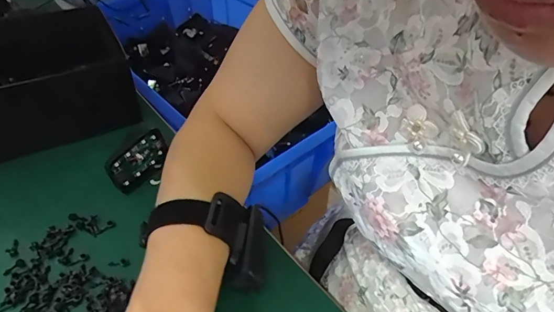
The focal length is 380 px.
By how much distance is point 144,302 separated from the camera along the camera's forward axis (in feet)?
0.763

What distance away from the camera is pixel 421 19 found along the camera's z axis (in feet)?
0.672

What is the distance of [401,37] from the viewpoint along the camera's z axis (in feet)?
0.682

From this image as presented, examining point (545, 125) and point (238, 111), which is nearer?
point (545, 125)

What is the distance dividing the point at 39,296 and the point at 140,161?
151 mm

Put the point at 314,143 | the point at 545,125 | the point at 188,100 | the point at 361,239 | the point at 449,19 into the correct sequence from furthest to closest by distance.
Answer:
the point at 188,100
the point at 314,143
the point at 361,239
the point at 449,19
the point at 545,125

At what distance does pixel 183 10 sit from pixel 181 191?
666 millimetres

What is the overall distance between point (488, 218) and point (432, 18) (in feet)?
0.365

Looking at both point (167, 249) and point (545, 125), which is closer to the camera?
point (545, 125)

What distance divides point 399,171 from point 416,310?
0.477ft

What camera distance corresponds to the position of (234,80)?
0.323 metres

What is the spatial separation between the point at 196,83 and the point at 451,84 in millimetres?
638

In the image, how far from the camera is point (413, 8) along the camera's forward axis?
0.207 meters

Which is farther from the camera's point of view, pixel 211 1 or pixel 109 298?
pixel 211 1

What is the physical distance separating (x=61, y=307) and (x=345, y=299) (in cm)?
25.1

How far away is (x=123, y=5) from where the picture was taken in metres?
0.775

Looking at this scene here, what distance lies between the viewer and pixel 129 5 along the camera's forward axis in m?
0.769

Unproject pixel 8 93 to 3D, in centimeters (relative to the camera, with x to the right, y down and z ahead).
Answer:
(-26.8, -6.2, 37.7)

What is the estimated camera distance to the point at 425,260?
223mm

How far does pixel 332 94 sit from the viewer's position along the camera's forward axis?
25.2cm

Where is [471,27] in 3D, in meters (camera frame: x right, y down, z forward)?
(0.089, -0.059, 0.174)

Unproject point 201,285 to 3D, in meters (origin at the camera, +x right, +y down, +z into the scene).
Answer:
(-0.050, 0.085, 0.248)

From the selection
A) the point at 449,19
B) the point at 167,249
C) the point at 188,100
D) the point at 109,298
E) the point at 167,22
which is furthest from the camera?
the point at 167,22
